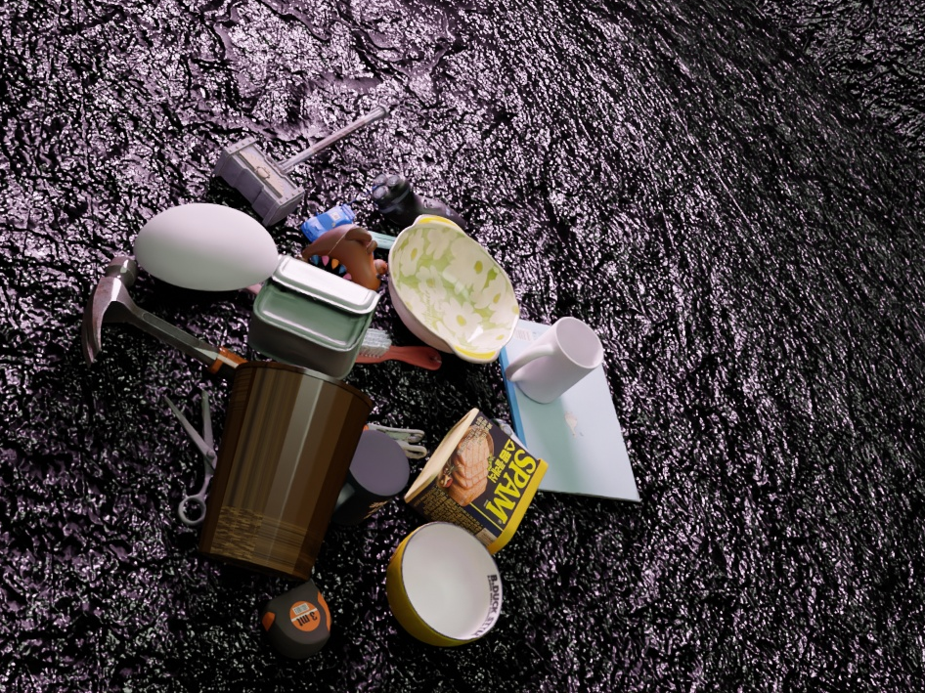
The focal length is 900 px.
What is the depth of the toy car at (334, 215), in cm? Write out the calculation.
Edge pixels: (300, 229), (368, 196)
True span: about 9.3 cm
Apparent span = sqrt((368 - 300)^2 + (229 - 196)^2) = 76 px
Distance from the camera = focal length * true span / apparent span = 900 * 9.3 / 76 = 110.1 cm
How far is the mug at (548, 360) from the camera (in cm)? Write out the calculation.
Edge pixels: (522, 393), (592, 329)
True span: about 11.7 cm
Apparent span = sqrt((592 - 522)^2 + (393 - 329)^2) = 95 px
Distance from the camera = focal length * true span / apparent span = 900 * 11.7 / 95 = 110.8 cm
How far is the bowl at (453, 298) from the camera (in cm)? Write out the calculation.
Edge pixels: (394, 240), (510, 339)
True span: about 19.1 cm
Apparent span = sqrt((510 - 394)^2 + (339 - 240)^2) = 153 px
Distance from the camera = focal length * true span / apparent span = 900 * 19.1 / 153 = 112.4 cm
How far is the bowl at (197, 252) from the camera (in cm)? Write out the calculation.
Edge pixels: (133, 250), (278, 251)
True span: about 15.0 cm
Apparent span = sqrt((278 - 133)^2 + (251 - 250)^2) = 145 px
Distance from the camera = focal length * true span / apparent span = 900 * 15.0 / 145 = 93.1 cm
